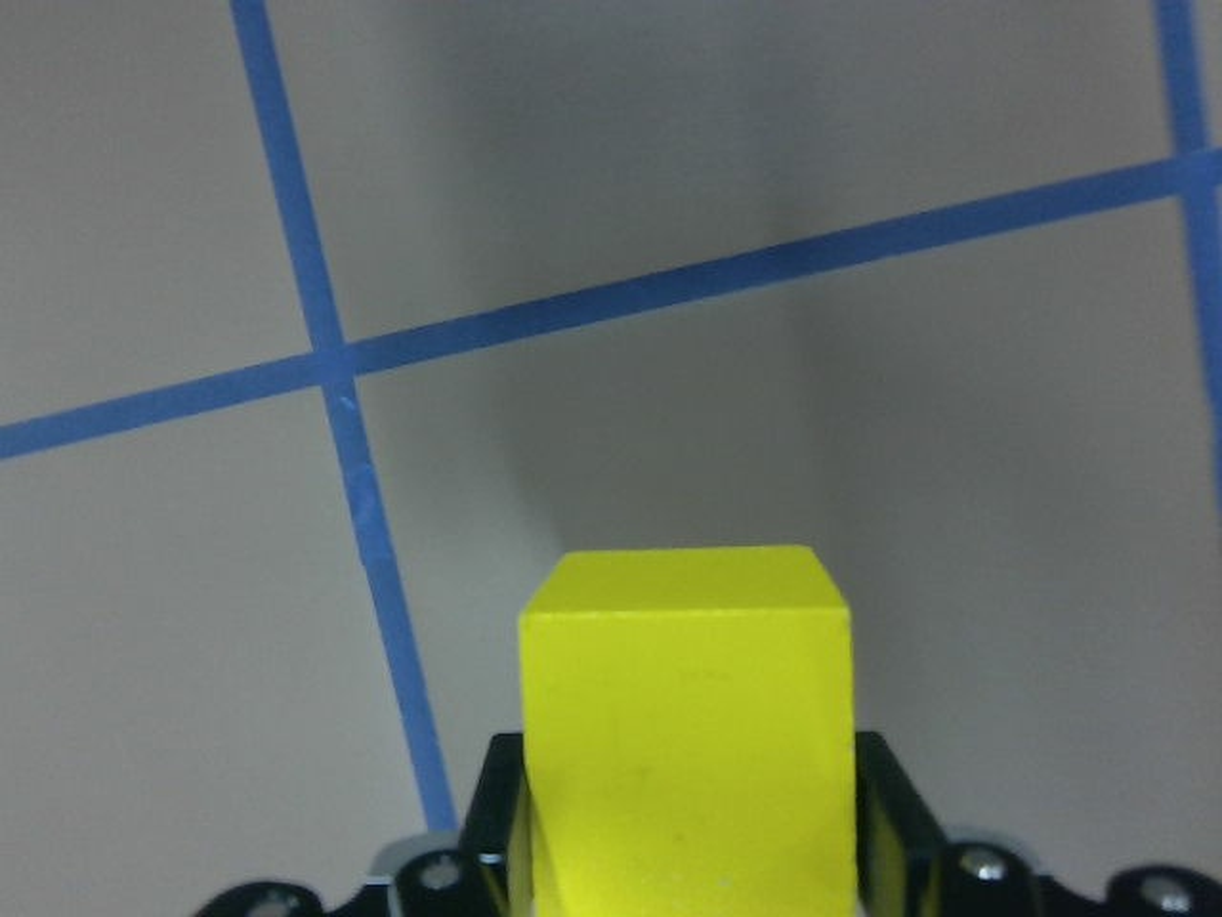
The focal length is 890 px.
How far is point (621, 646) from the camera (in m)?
0.131
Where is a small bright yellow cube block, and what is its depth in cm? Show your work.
Pixel: (690, 673)
Opposite edges: (526, 739), (852, 730)
Apparent span = √((852 - 526)² + (739 - 730)²) = 326 px
True span ≈ 4.8 cm
Distance from the camera = focal length × true span / apparent span = 890 × 4.8 / 326 = 13.1 cm
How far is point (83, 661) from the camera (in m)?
0.270
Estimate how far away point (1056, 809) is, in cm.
25.5
